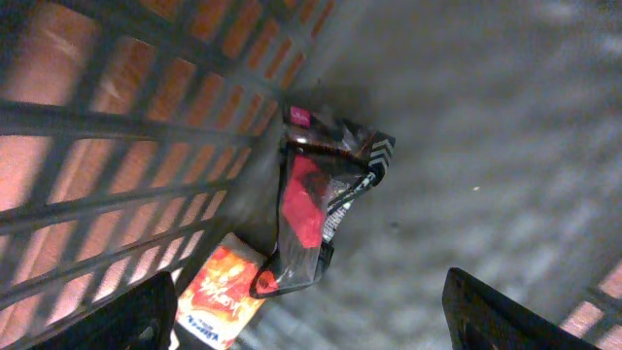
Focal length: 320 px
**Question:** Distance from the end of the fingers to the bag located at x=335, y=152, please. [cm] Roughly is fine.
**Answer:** That's about 13 cm.

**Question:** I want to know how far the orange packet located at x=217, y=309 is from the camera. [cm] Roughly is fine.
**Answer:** About 23 cm.

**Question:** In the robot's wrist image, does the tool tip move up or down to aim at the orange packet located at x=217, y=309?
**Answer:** That's a move down.

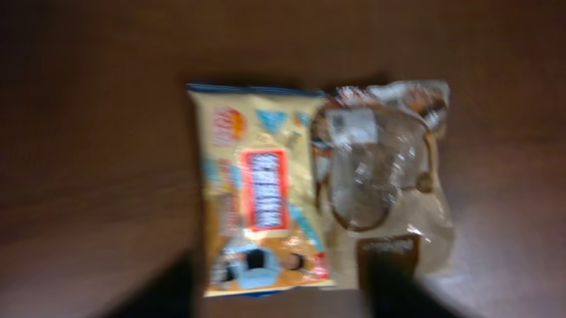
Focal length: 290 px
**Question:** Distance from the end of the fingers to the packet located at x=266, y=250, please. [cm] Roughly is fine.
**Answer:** That's about 20 cm.

